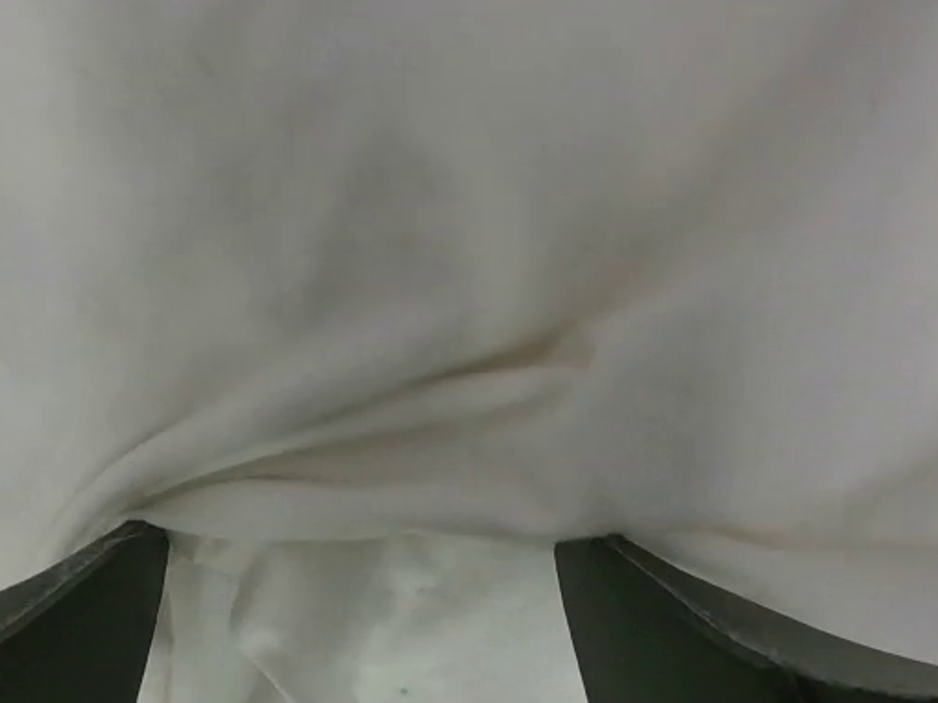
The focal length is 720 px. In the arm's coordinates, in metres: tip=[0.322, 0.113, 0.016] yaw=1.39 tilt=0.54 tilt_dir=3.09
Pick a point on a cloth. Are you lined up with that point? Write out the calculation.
Cloth: at (274, 266)
Spot straight below the gripper: (358, 534)
Error right in the picture: about -0.015 m
Error up in the picture: about 0.054 m
Picture right, in the arm's axes = (cos(yaw), sin(yaw)) = (cos(1.39), sin(1.39)) = (0.180, 0.984)
Picture up, in the arm's axes = (-sin(yaw), cos(yaw)) = (-0.984, 0.180)
Move = error right * picture right + error up * picture up = -0.015 * (0.180, 0.984) + 0.054 * (-0.984, 0.180) = (-0.056, -0.005) m
Target = tip + move = (0.322, 0.113) + (-0.056, -0.005) = (0.266, 0.108) m
Length of the move = sqrt((-0.056)^2 + (-0.005)^2) = 0.056 m
Lined up (within 0.02 m)? 0.056 >= 0.02, so no
